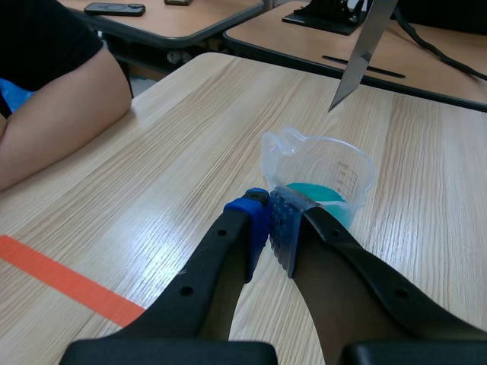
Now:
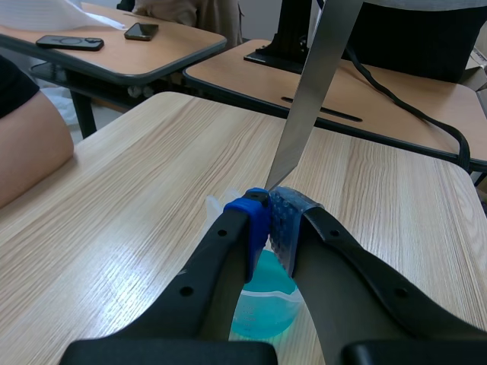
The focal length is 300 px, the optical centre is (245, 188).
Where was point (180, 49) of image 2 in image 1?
[218, 13]
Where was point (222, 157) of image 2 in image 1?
[267, 110]
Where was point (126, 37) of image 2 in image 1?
[166, 2]
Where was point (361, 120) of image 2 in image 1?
[404, 77]
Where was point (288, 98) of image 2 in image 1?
[328, 57]
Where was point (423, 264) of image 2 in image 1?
[467, 205]
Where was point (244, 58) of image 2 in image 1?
[283, 19]
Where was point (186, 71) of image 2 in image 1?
[226, 32]
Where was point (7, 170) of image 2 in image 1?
[82, 116]
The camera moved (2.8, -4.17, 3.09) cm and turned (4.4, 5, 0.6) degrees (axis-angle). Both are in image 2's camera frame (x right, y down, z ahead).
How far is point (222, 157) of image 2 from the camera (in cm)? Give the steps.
In image 1: (267, 110)
Lens distortion: small
With the camera's turn undone = (267, 110) rotated by (-4.4, -5, -0.6) degrees = (240, 134)
Parallax in y = 134 - 157 = -23 px
Pixels from centre = 134 - 188 = -54 px
Depth = (focal length · move down - pixels from centre · move ahead) / parallax = (300 · (-4.17) - (-54) · 3.09) / (-23) = (-1251 - (-166.86)) / (-23) = -1084.14 / (-23) = 47.1 cm
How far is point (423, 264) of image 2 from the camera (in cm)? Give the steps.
In image 1: (467, 205)
Lens distortion: small
With the camera's turn undone = (467, 205) rotated by (-4.4, -5, -0.6) degrees = (430, 225)
Parallax in y = 225 - 264 = -39 px
Pixels from centre = 225 - 188 = 37 px
Depth = (focal length · move down - pixels from centre · move ahead) / parallax = (300 · (-4.17) - 37 · 3.09) / (-39) = (-1251 - 114.33) / (-39) = -1365.33 / (-39) = 35.0 cm
